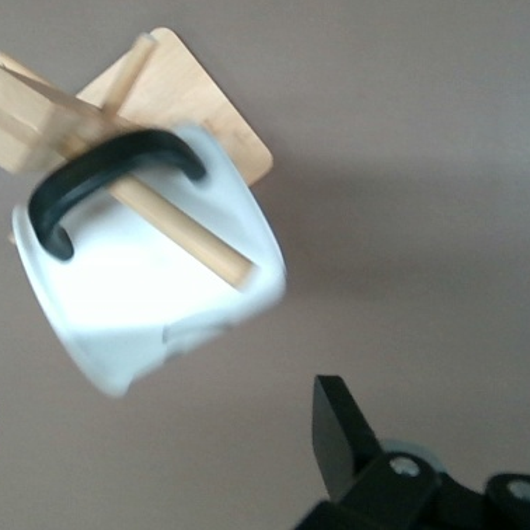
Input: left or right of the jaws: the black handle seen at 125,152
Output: Left, no doubt.
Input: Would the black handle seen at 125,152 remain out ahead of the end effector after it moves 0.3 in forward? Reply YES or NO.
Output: YES
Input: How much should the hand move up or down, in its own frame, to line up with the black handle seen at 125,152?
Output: Move 3.0 in up.
